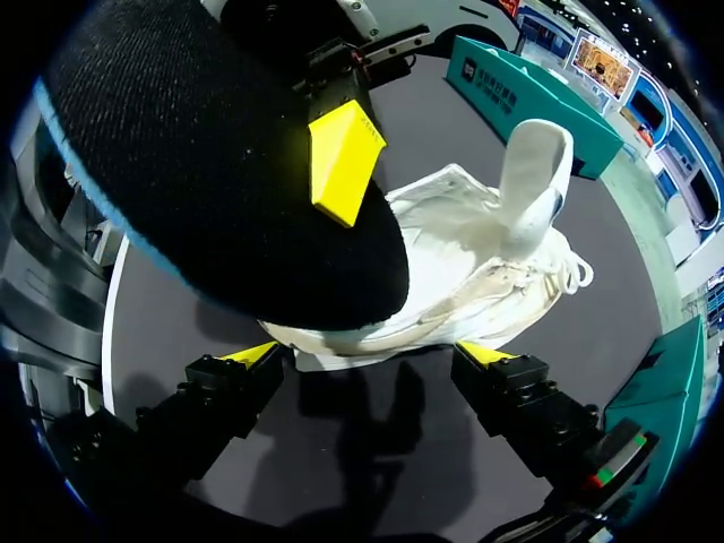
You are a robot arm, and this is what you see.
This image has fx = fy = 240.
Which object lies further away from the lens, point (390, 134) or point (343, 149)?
point (390, 134)
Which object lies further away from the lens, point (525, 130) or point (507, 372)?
point (525, 130)
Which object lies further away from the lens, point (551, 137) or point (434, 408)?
point (434, 408)
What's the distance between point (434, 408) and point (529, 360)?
roughly 5.1 in
